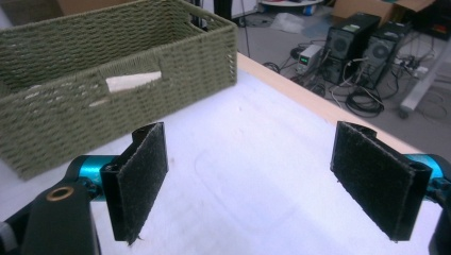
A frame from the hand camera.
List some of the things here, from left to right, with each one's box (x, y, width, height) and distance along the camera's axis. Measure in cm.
green woven basket: [0, 0, 236, 178], 29.5 cm
black cable: [263, 62, 18, 11], 186.7 cm
white plastic bag: [270, 13, 33, 21], 236.6 cm
black cable: [290, 44, 16, 17], 196.4 cm
black cable: [290, 74, 35, 24], 157.1 cm
grey power supply box: [297, 45, 25, 29], 157.9 cm
black computer tower: [321, 13, 59, 71], 140.7 cm
black cable: [345, 90, 39, 28], 144.7 cm
black computer tower: [358, 21, 54, 68], 136.3 cm

